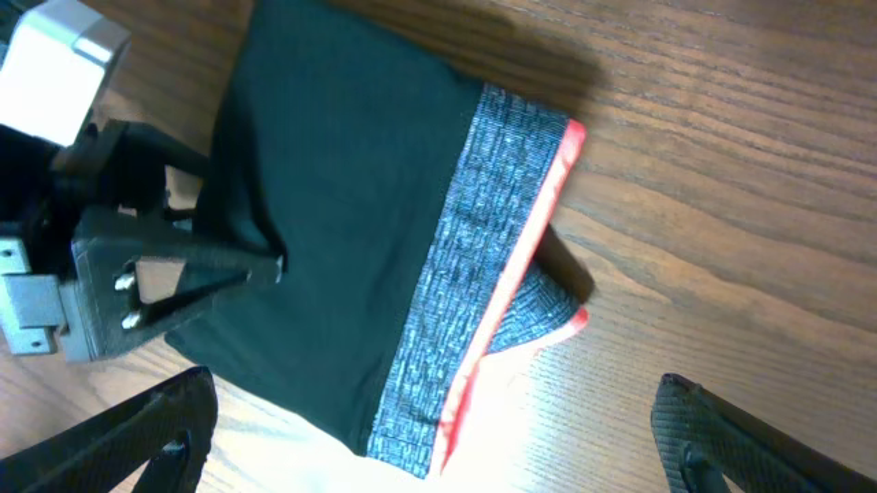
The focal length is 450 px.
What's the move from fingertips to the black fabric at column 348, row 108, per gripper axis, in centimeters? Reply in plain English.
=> To bring the fingertips to the black fabric at column 348, row 108, the gripper must move 4.2 cm to the left, 4.2 cm up and 14.8 cm forward.
